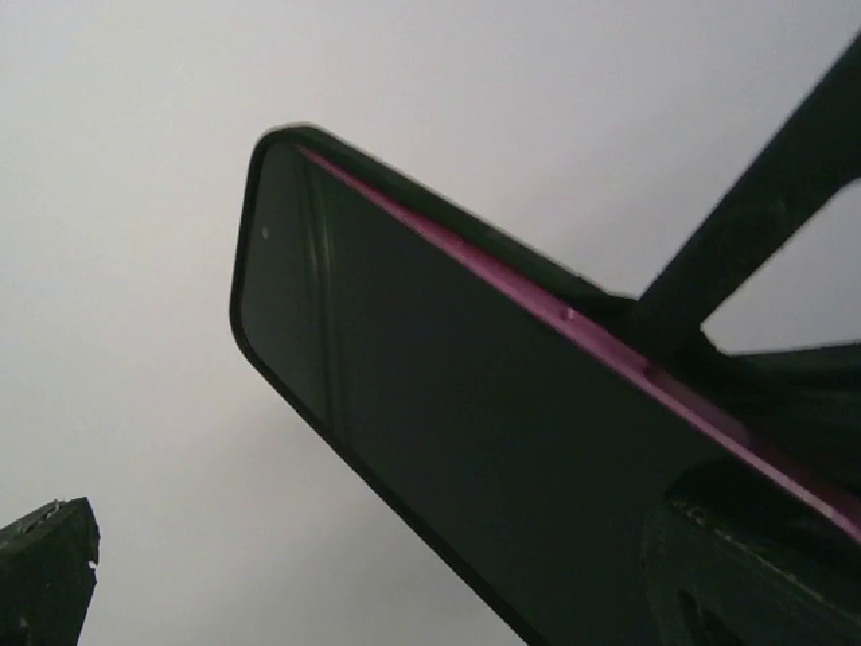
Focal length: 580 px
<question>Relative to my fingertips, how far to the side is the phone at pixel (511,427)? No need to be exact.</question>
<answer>Just about 3 cm right.</answer>
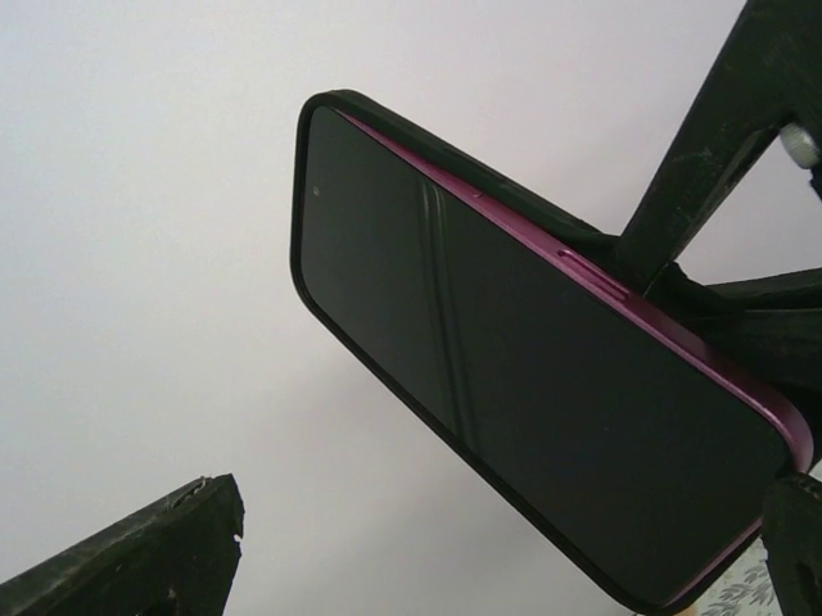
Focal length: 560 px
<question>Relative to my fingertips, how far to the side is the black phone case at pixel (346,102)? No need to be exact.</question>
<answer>Just about 4 cm left.</answer>
